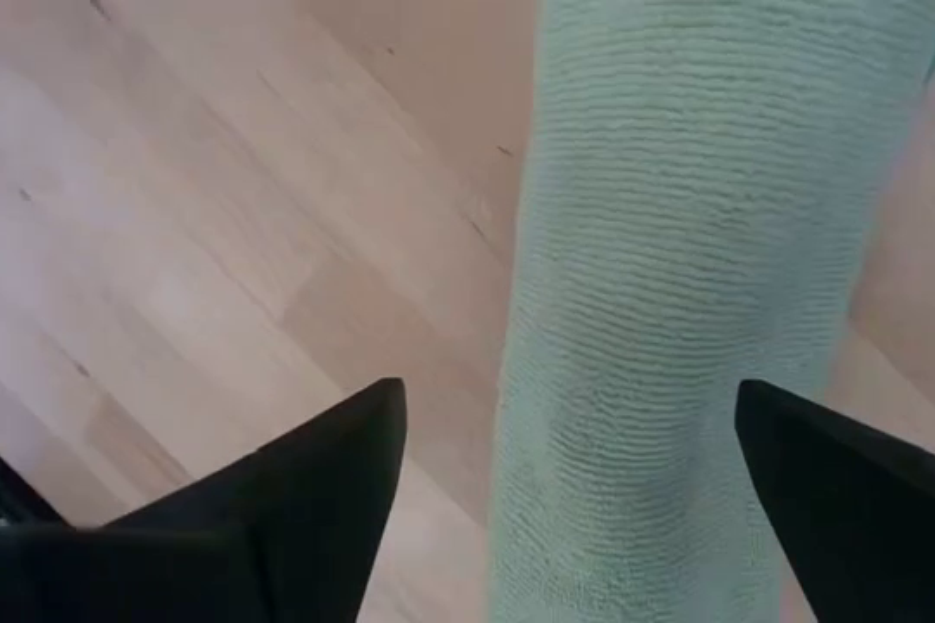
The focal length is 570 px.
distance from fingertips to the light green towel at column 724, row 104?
65 mm
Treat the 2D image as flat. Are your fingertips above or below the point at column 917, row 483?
above
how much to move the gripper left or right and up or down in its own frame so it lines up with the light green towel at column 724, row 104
26 mm to the right, 55 mm up
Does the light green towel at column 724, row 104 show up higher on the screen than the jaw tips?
yes
